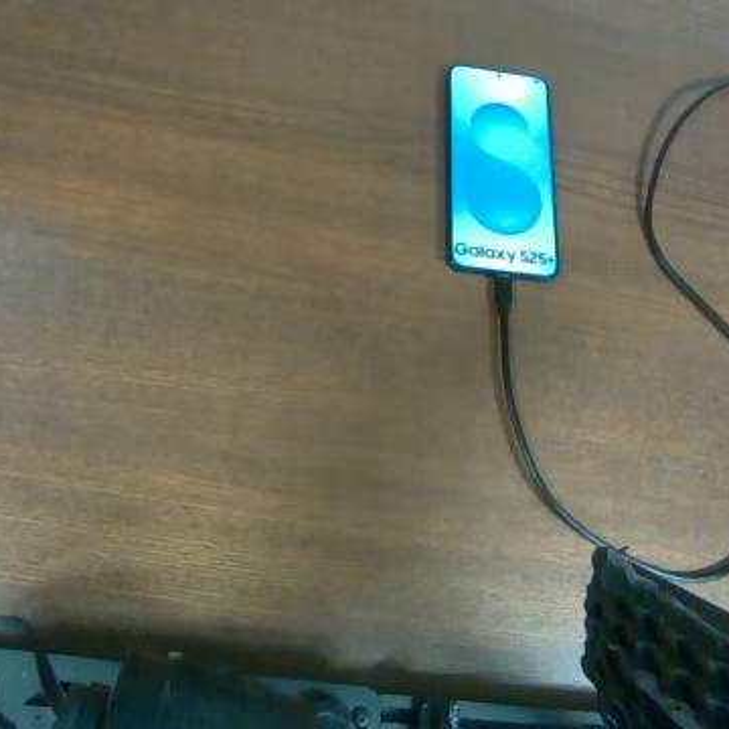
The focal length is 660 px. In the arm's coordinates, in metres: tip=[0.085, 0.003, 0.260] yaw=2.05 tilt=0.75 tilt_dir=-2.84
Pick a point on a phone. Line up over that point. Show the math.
Phone: at (505, 244)
Spot straight below the gripper: (199, 566)
Offset right in the picture ≈ 0.191 m
Offset up in the picture ≈ 0.204 m
Picture right, in the arm's axes = (cos(yaw), sin(yaw)) = (cos(2.05), sin(2.05)) = (-0.461, 0.887)
Picture up, in the arm's axes = (-sin(yaw), cos(yaw)) = (-0.887, -0.461)
Move = offset right * picture right + offset up * picture up = 0.191 * (-0.461, 0.887) + 0.204 * (-0.887, -0.461) = (-0.269, 0.075) m
Goal = tip + move = (0.085, 0.003) + (-0.269, 0.075) = (-0.184, 0.078) m
Length of the move = sqrt((-0.269)^2 + 0.075^2) = 0.279 m
Lined up before moving (within 0.02 m)? 0.279 >= 0.02, so no
